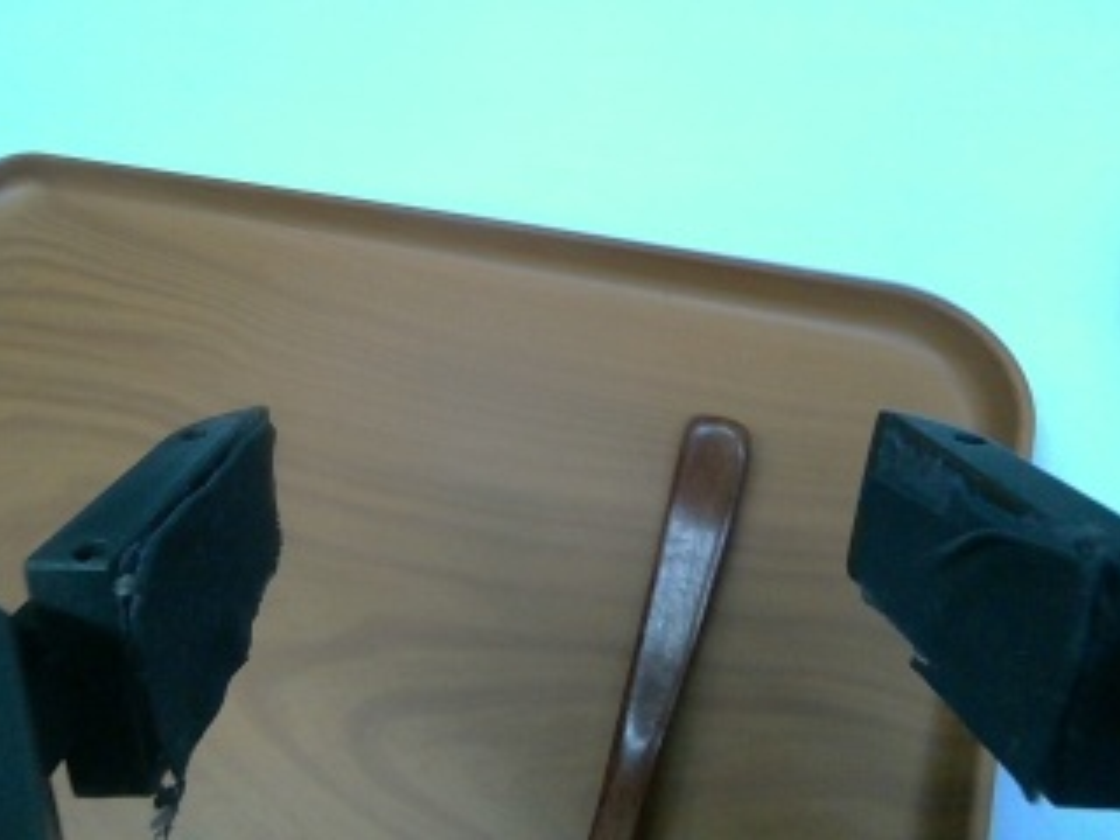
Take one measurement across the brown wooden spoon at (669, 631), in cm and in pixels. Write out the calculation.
True size ~ 1.2 cm
Opposite edges: (643, 625), (697, 639)
Size in the image = sqrt((697 - 643)**2 + (639 - 625)**2) = 56 px
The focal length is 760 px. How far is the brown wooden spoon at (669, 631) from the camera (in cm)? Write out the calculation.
Depth = focal length * true size / size in the image = 760 * 1.2 / 56 = 16.3 cm
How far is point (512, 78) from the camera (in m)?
0.284
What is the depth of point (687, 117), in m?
0.254
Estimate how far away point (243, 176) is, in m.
0.289
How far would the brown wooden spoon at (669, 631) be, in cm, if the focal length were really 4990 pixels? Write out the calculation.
Depth = focal length * true size / size in the image = 4990 * 1.2 / 56 = 106.9 cm
